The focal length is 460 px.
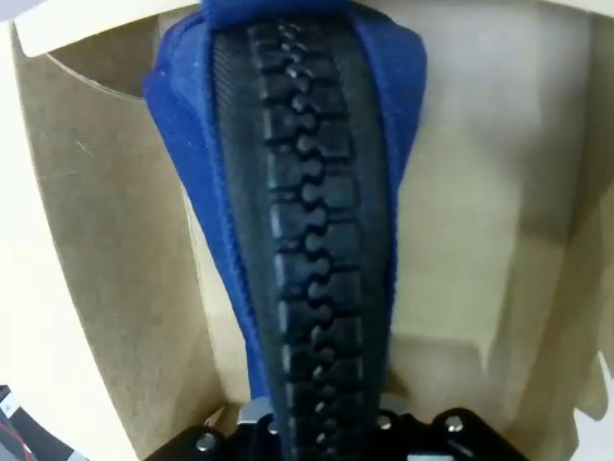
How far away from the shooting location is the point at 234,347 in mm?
246

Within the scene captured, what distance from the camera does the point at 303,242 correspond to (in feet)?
0.23

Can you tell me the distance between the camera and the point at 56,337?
0.18 metres

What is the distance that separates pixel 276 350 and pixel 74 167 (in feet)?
0.37

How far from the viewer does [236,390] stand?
26.2 cm

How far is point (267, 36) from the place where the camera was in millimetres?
71

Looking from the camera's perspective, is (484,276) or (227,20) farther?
(484,276)

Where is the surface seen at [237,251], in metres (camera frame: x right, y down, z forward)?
(-0.012, 0.003, 0.076)

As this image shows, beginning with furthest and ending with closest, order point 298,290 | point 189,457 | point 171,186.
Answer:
point 171,186, point 189,457, point 298,290

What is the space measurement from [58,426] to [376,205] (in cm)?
26.9

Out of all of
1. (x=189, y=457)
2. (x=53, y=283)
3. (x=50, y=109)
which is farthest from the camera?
(x=53, y=283)

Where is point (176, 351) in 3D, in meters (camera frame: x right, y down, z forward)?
(-0.066, 0.061, 0.217)

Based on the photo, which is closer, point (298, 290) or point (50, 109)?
point (298, 290)

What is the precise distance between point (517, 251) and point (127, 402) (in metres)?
0.19

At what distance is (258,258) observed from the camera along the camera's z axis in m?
0.07

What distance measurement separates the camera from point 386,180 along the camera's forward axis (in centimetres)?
7.4

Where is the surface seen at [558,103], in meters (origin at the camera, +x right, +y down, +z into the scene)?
(0.099, -0.051, 0.155)

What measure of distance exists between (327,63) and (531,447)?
0.20 metres

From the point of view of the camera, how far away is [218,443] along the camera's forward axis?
10.1 cm

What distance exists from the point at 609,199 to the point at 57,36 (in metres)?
0.18

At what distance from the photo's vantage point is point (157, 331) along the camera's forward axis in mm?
202

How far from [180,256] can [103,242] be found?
0.171ft

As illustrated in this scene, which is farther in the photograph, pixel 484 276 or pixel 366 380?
pixel 484 276
